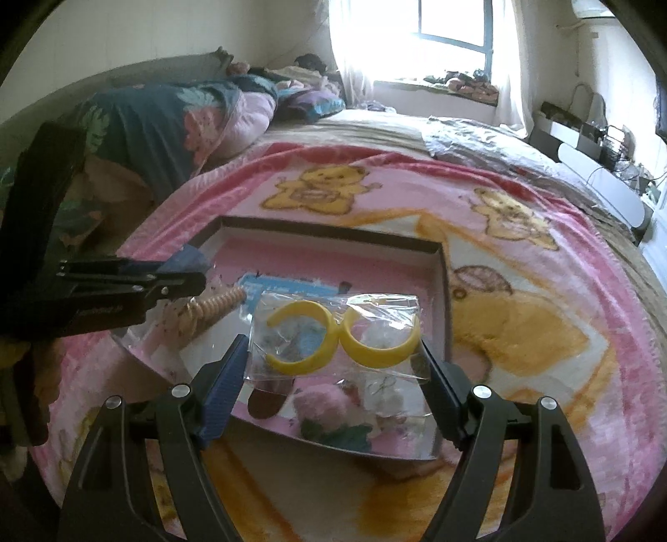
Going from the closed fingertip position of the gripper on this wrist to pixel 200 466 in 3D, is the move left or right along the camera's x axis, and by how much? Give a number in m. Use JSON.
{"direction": "left", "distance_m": 0.033}

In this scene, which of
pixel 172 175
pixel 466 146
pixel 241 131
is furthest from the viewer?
pixel 466 146

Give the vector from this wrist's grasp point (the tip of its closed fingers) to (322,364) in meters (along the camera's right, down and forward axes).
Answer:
(-0.005, 0.001, -0.028)

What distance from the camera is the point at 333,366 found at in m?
0.102

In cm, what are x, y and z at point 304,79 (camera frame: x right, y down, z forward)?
(-22.2, -164.1, 168.8)

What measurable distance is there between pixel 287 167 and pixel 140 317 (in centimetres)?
52.6

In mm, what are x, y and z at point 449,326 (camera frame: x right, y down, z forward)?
(95, 42, 187)

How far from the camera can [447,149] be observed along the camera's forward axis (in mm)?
680

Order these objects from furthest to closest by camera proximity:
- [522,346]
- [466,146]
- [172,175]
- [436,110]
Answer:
[436,110]
[466,146]
[172,175]
[522,346]

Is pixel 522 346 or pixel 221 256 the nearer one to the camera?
pixel 522 346

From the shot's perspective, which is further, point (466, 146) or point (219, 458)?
point (466, 146)

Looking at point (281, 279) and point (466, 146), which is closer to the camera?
point (281, 279)

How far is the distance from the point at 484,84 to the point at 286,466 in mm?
3006

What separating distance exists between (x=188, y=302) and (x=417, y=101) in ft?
9.085

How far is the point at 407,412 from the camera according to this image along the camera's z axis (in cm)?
14.1

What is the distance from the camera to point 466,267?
0.296 metres

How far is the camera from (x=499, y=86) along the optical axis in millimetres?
1645

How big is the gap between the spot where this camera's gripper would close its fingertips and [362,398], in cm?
5.2

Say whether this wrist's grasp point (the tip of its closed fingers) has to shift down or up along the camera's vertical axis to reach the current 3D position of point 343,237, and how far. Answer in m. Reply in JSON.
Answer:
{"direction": "up", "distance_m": 0.081}

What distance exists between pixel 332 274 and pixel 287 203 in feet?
0.654

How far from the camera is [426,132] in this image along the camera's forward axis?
2.946ft

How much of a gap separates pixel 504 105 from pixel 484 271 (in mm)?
2681

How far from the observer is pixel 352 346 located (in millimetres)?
102

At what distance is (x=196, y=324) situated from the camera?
0.206m

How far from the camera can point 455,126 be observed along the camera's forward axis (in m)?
1.130

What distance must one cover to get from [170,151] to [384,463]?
0.573 m

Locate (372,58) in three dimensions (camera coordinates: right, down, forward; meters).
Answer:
(0.436, -2.244, 1.928)
